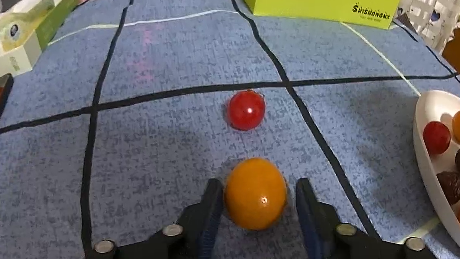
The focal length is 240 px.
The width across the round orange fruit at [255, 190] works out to 29 millimeters.
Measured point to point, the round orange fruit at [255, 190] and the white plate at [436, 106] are 217 millimeters apart.
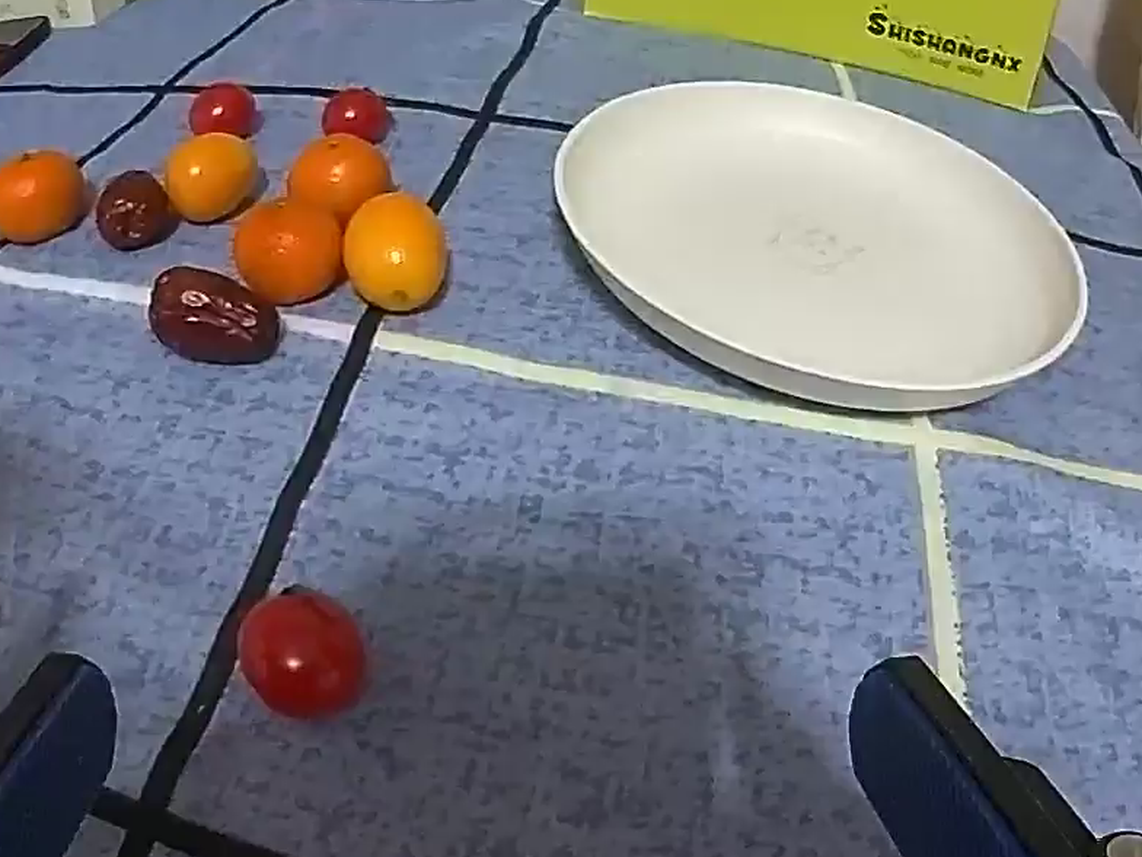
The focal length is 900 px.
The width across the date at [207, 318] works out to 26 millimeters.
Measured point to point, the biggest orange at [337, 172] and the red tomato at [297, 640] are 177 millimeters apart.
